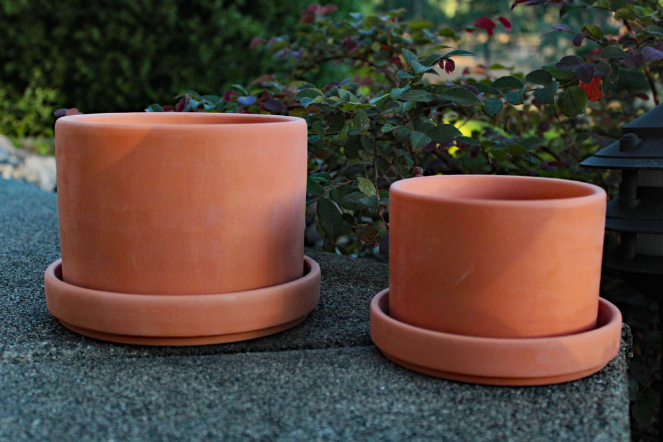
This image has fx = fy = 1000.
| the large terracotta pot at (x=180, y=226) observed depth | 61.9 centimetres |
| the pot rim at (x=176, y=120) estimated length | 17.8 centimetres |
| length of the small round saucer tray at (x=496, y=350) | 14.0 centimetres |
| the terracotta saucer at (x=181, y=312) measured length | 16.7 centimetres |
| the large terracotta pot at (x=180, y=226) width (real) | 15.2 centimetres |
